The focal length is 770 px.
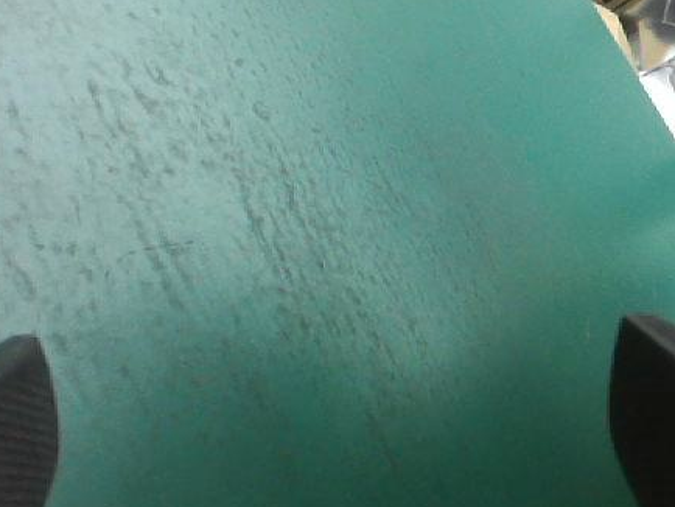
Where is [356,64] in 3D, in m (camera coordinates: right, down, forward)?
(0.010, -0.099, 0.397)

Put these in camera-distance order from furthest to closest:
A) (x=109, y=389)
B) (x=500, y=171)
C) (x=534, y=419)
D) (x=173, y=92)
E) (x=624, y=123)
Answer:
(x=624, y=123), (x=500, y=171), (x=534, y=419), (x=173, y=92), (x=109, y=389)

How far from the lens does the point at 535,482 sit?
1.161 feet

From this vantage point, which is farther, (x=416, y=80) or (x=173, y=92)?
(x=416, y=80)

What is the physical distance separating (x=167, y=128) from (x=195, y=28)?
0.059 meters

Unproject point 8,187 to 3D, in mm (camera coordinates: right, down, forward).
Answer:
(-96, -19, 222)

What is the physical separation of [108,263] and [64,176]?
31mm

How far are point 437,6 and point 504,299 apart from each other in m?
0.219

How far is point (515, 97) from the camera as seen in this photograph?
0.538m

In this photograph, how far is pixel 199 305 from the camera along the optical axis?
256 millimetres

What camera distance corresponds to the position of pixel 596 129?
634 millimetres

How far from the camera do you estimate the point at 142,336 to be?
0.773 ft

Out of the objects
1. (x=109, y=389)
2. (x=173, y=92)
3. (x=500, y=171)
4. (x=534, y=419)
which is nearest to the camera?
(x=109, y=389)

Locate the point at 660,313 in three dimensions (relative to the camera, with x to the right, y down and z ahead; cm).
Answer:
(22.5, 4.1, 55.3)

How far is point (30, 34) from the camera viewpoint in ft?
0.818

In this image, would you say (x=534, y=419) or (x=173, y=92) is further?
(x=534, y=419)

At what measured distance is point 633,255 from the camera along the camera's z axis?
56.8cm

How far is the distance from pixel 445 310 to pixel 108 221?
0.173m

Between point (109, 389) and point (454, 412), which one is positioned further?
point (454, 412)

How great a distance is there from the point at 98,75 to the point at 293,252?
0.098 m

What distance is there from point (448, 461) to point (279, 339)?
92mm

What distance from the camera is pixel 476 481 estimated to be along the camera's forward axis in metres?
0.324

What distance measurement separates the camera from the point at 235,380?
10.02 inches
